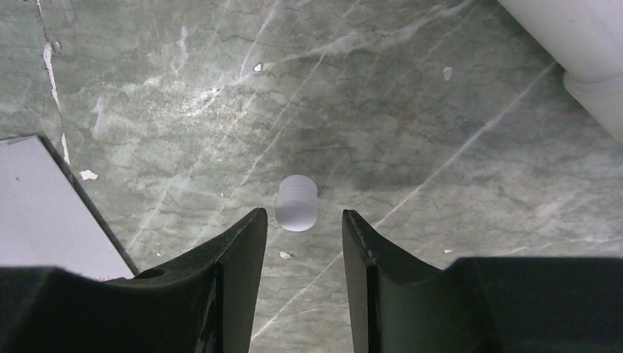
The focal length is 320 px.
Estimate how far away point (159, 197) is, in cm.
16.8
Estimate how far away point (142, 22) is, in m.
0.123
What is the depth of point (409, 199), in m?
0.170
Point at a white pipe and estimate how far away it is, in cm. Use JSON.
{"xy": [580, 44], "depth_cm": 10.6}
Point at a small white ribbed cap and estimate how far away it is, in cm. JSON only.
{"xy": [297, 204], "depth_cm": 14.5}
